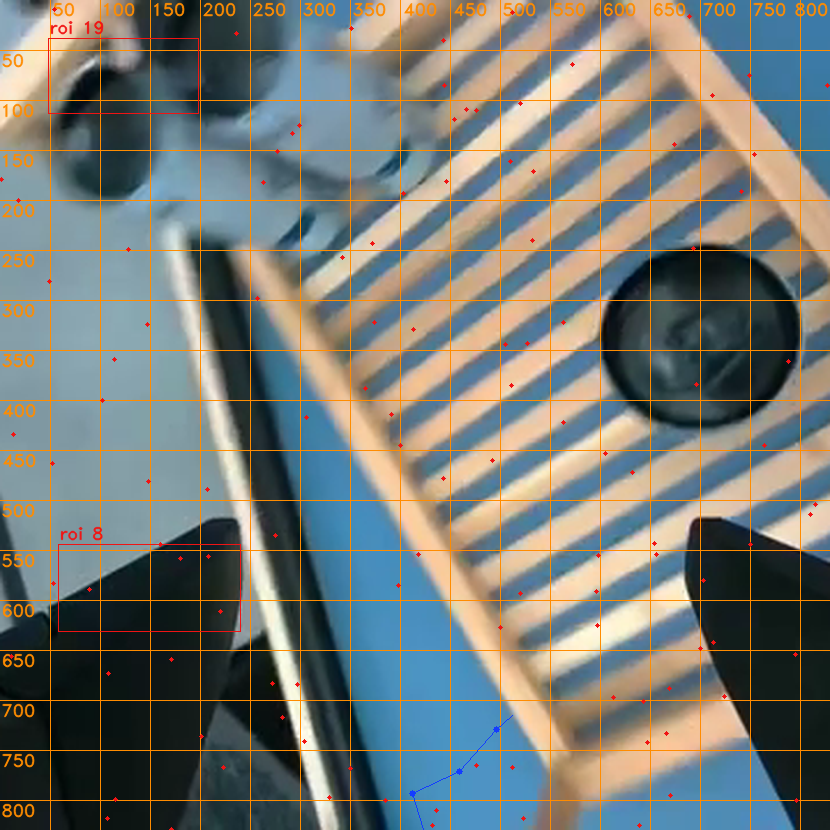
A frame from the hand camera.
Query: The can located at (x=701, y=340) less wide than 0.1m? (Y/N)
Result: Y.
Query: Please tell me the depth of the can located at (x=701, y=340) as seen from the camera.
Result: ~0.213m.
